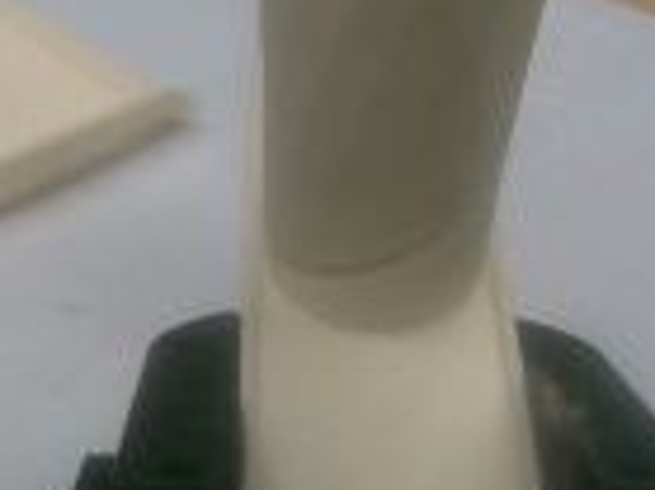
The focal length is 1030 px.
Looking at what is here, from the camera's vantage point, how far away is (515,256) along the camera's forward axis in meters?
0.309

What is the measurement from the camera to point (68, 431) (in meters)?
0.245

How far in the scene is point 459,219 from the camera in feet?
0.327

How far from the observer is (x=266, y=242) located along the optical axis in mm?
110

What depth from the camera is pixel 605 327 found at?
288 millimetres

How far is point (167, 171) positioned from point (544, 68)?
0.499ft

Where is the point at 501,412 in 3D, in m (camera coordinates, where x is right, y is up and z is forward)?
(0.016, -0.016, 0.094)

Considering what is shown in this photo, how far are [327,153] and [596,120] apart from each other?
295mm

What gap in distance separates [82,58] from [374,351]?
11.76 inches

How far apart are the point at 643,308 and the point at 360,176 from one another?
0.727ft

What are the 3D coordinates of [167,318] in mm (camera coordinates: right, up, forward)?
(-44, -20, 278)

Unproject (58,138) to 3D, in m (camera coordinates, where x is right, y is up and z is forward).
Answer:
(-0.080, 0.031, 0.307)

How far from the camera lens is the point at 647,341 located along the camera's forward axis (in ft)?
0.936

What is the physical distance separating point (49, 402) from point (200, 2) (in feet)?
0.696

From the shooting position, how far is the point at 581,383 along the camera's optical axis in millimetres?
95

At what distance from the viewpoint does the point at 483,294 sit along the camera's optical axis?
10.5 cm

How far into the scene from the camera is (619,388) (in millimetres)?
95
